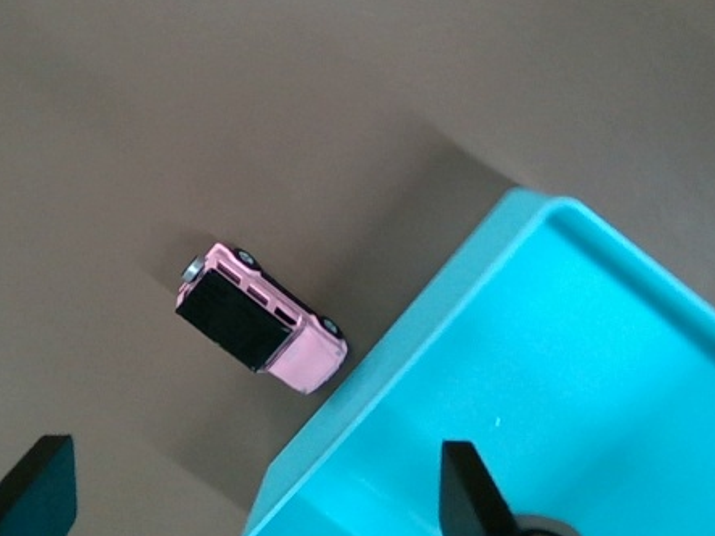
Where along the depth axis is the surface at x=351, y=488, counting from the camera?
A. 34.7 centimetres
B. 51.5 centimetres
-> B. 51.5 centimetres
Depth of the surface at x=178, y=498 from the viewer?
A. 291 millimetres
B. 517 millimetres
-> B. 517 millimetres
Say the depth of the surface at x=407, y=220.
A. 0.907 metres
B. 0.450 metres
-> B. 0.450 metres
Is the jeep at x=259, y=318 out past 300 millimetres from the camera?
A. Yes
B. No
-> A. Yes
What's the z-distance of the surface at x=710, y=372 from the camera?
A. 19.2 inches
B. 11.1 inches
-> A. 19.2 inches
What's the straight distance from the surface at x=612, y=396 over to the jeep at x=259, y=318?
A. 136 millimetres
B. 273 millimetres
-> B. 273 millimetres
